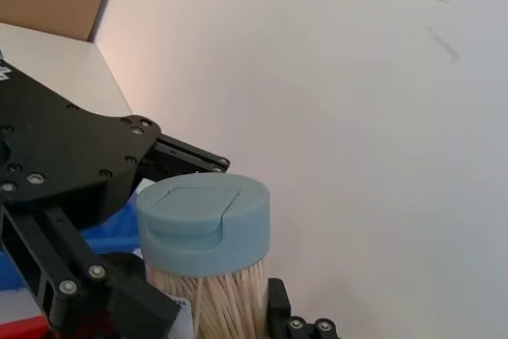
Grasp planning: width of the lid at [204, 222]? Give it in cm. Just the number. 4.4
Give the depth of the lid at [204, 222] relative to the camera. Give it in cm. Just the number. 13.3
